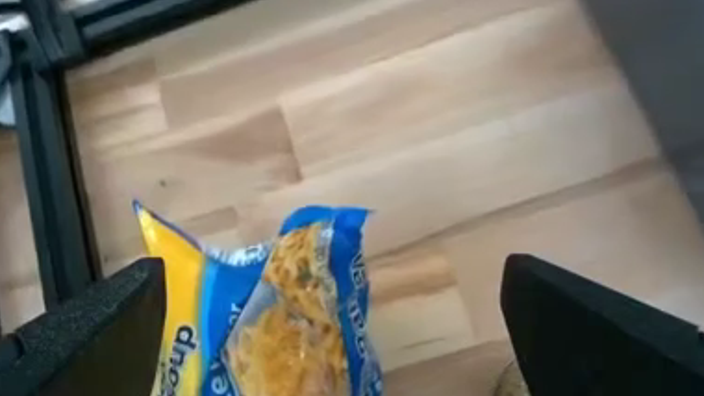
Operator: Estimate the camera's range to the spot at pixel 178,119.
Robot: 11.1 inches
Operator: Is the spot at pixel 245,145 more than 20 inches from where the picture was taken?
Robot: No
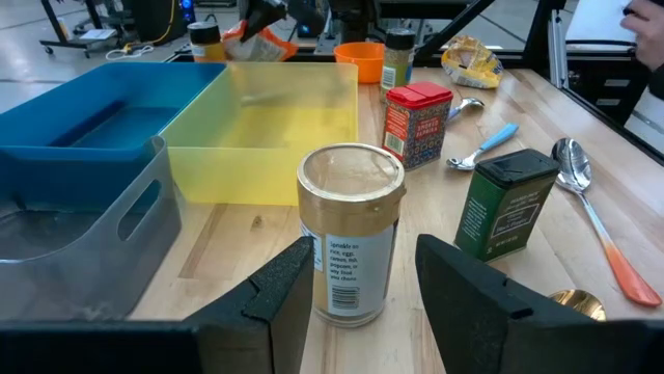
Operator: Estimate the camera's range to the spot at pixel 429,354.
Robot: 8.5 inches
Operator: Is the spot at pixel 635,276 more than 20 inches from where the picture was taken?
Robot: No
